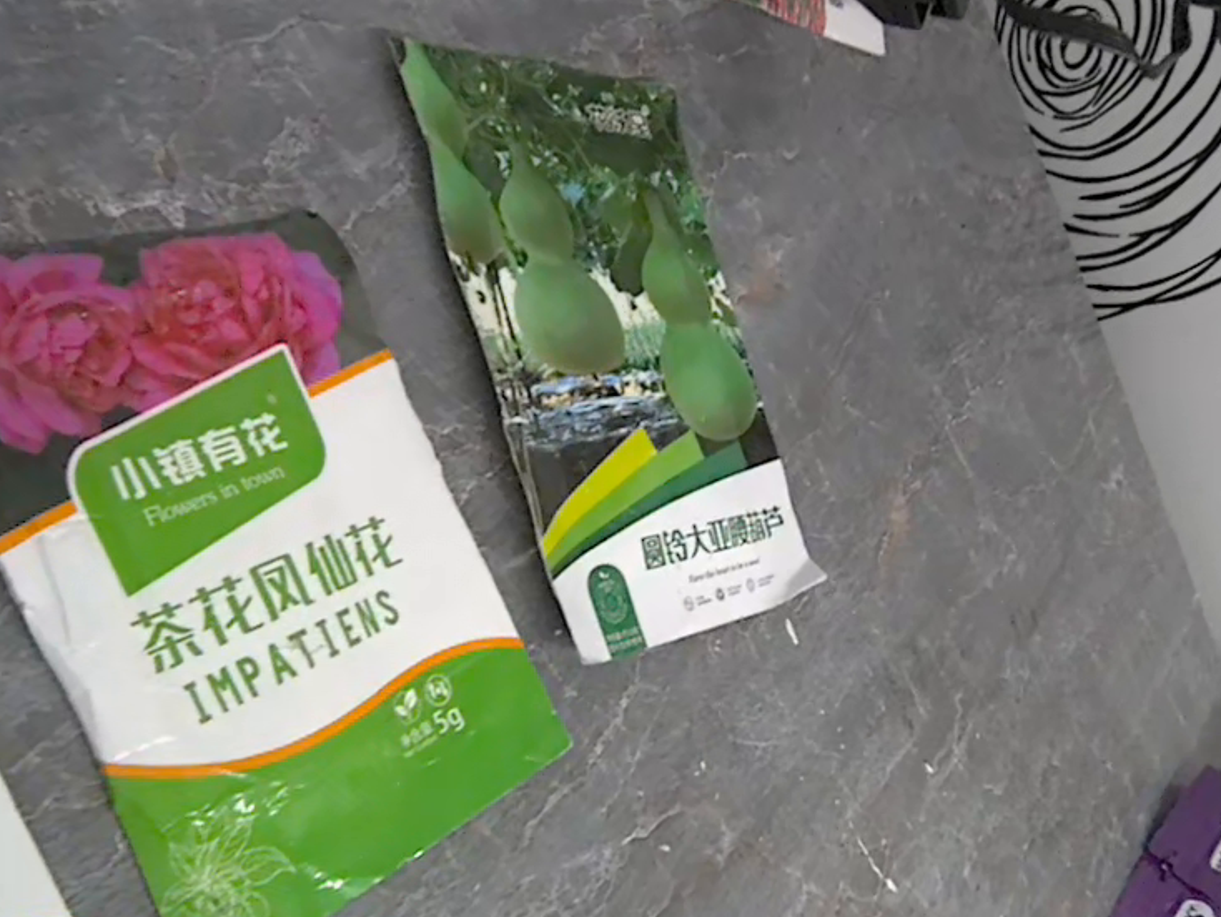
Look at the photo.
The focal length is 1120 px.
**Question:** If the red-pink flower-field packet seen at (x=158, y=393) had to be moved to sit on the centre marker, should it go left or right?
**Answer:** Right

**Question:** Is it false that the red-pink flower-field packet seen at (x=158, y=393) sits right of the photo's centre?
**Answer:** Yes

